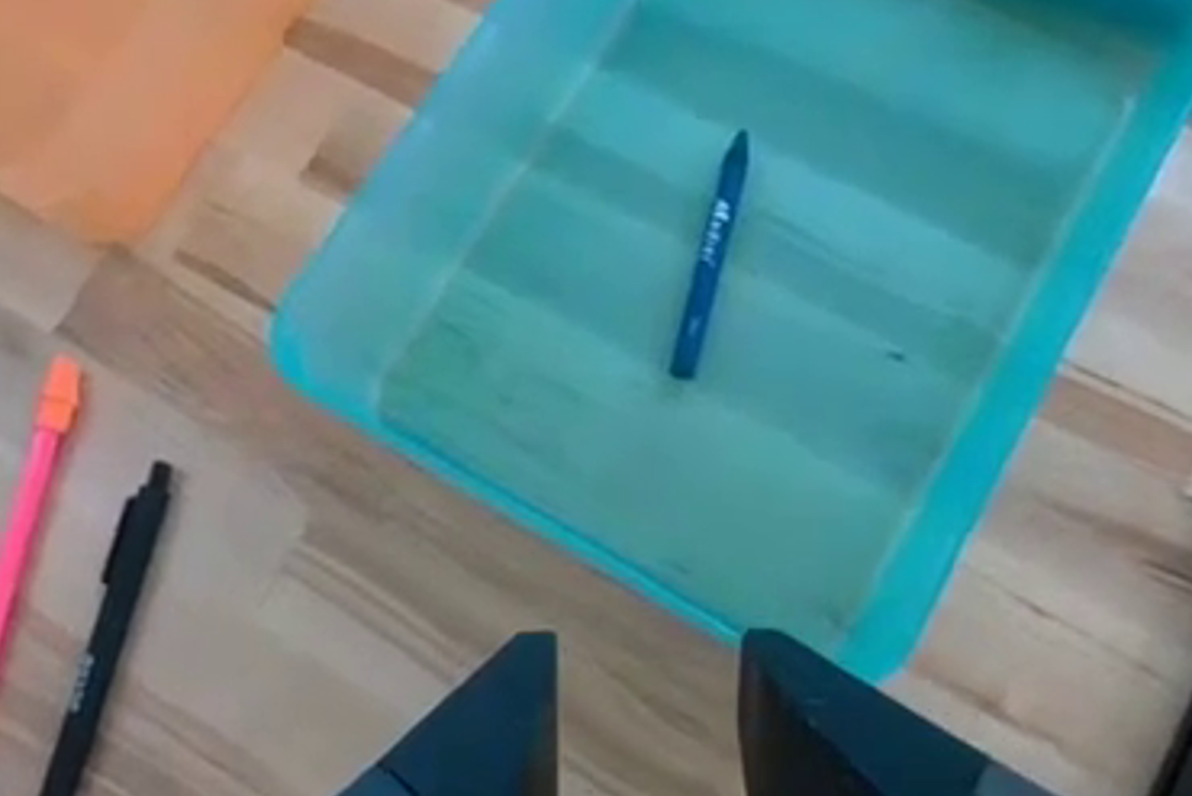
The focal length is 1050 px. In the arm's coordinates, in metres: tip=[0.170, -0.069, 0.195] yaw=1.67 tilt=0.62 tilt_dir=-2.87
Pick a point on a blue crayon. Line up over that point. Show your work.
Blue crayon: pixel (710, 249)
Going straight down, the gripper lands at: (683, 734)
Error right in the image ≈ 0.012 m
Error up in the image ≈ 0.156 m
Image right, in the arm's axes = (cos(yaw), sin(yaw)) = (cos(1.67), sin(1.67)) = (-0.099, 0.995)
Image up, in the arm's axes = (-sin(yaw), cos(yaw)) = (-0.995, -0.099)
Move = error right * image right + error up * image up = 0.012 * (-0.099, 0.995) + 0.156 * (-0.995, -0.099) = (-0.156, -0.004) m
Target = tip + move = (0.170, -0.069) + (-0.156, -0.004) = (0.014, -0.073) m
Length of the move = sqrt((-0.156)^2 + (-0.004)^2) = 0.156 m
Lined up already (within 0.02 m)? 0.156 >= 0.02, so no
